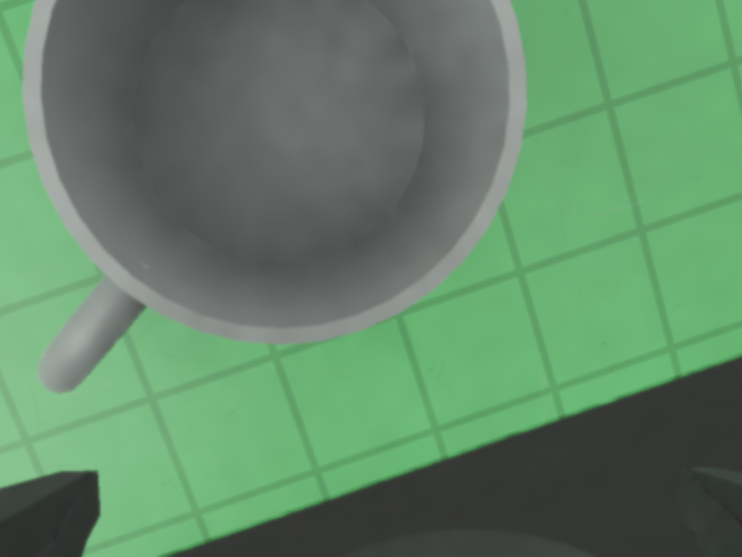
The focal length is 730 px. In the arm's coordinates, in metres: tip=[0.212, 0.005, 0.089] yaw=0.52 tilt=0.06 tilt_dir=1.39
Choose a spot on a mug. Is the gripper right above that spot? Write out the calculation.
Mug: pixel (267, 149)
Spot straight below the gripper: (347, 354)
Error right in the picture ≈ -0.024 m
Error up in the picture ≈ 0.060 m
Picture right, in the arm's axes = (cos(yaw), sin(yaw)) = (cos(0.52), sin(0.52)) = (0.868, 0.497)
Picture up, in the arm's axes = (-sin(yaw), cos(yaw)) = (-0.497, 0.868)
Move = error right * picture right + error up * picture up = -0.024 * (0.868, 0.497) + 0.060 * (-0.497, 0.868) = (-0.051, 0.040) m
Target = tip + move = (0.212, 0.005) + (-0.051, 0.040) = (0.161, 0.045) m
Distance to move = sqrt((-0.051)^2 + 0.040^2) = 0.065 m
Lined up (within 0.02 m)? 0.065 >= 0.02, so no
